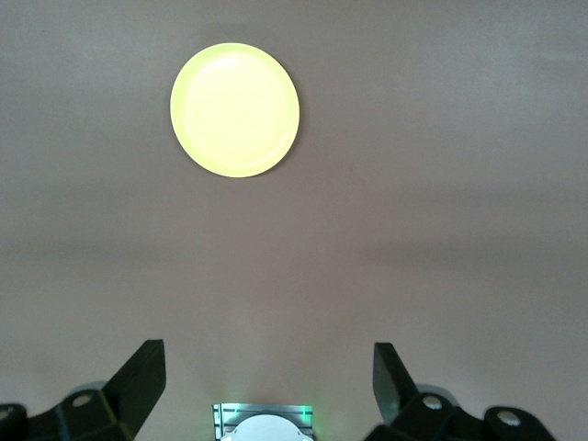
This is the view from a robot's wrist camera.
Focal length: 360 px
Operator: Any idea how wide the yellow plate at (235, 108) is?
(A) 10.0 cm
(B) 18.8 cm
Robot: B
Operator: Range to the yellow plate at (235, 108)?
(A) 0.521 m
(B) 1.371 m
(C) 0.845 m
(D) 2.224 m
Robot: A
